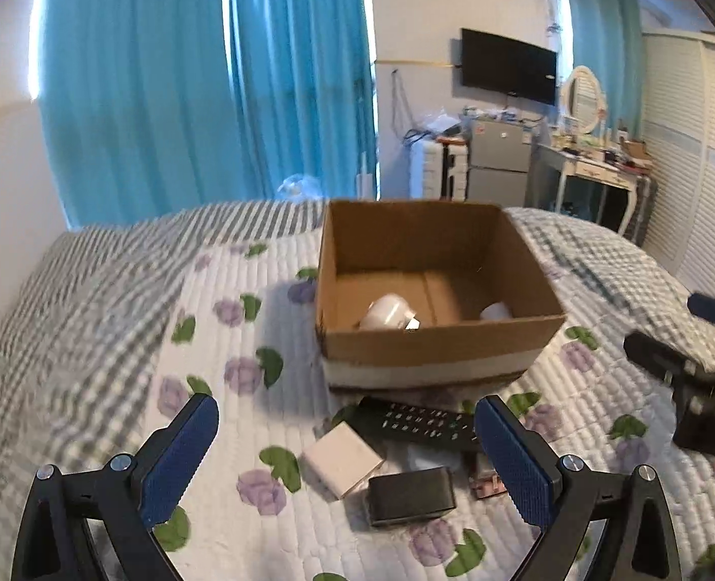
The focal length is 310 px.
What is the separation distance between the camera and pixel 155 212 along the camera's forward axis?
110.6 centimetres

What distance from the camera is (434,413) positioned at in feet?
0.841

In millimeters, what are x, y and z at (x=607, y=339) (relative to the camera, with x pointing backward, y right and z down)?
(-276, 294, 52)

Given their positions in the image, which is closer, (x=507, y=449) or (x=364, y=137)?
(x=507, y=449)

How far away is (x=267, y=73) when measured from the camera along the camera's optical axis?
170.5 centimetres

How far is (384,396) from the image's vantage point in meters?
0.299

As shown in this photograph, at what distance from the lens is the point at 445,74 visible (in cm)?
163.2

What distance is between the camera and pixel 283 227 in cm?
52.4

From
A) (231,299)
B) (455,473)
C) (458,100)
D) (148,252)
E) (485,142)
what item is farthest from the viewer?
(458,100)

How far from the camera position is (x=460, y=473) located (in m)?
0.235

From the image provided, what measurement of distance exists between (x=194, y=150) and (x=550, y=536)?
1729 millimetres

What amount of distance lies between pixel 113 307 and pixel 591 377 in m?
0.572

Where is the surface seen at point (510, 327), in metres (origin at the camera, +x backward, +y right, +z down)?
(-0.226, 0.122, 0.028)

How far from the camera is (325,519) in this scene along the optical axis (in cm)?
19.9

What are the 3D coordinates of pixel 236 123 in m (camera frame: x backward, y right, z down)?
(-1.787, -0.806, -1.148)

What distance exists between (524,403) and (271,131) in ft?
7.306

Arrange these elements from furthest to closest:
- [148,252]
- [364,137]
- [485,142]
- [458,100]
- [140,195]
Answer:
1. [364,137]
2. [458,100]
3. [485,142]
4. [140,195]
5. [148,252]

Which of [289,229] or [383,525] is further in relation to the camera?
[289,229]

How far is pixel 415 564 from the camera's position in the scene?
166 mm

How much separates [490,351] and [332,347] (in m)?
0.133

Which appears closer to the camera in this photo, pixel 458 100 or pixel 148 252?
pixel 148 252

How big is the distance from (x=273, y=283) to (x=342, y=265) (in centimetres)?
9.5

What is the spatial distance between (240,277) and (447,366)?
0.980 feet
